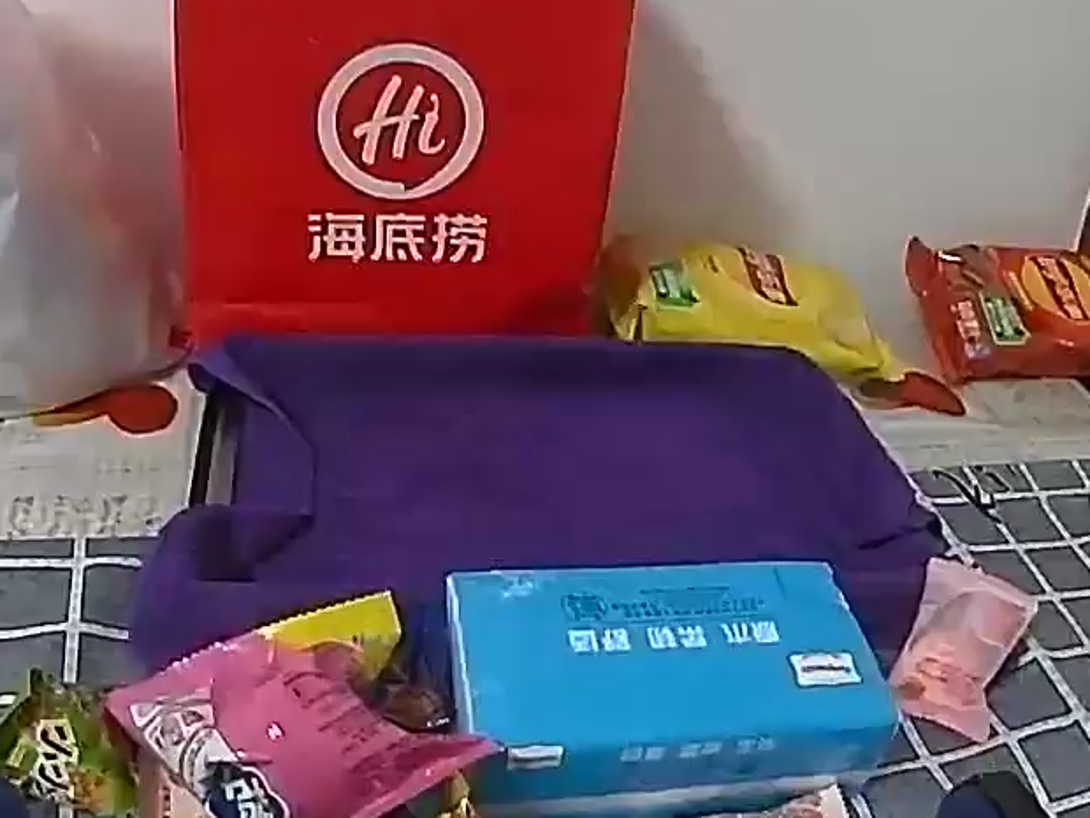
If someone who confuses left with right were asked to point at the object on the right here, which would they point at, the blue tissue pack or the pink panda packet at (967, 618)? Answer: the blue tissue pack
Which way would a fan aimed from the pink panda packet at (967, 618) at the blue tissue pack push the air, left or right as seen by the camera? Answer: left
